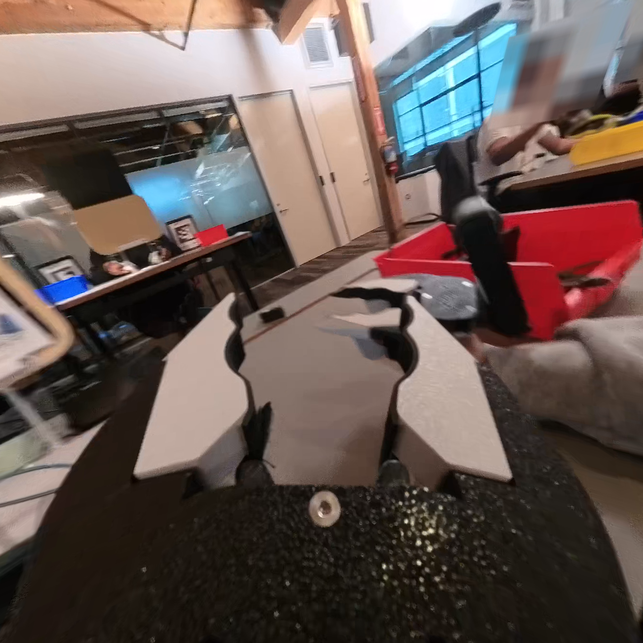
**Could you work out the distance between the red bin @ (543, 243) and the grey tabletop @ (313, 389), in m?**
approx. 0.44 m

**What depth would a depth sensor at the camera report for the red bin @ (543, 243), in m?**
approx. 0.44 m

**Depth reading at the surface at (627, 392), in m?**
approx. 0.19 m

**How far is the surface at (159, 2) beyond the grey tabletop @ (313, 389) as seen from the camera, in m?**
approx. 2.51 m

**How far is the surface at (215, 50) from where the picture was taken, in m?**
approx. 3.33 m

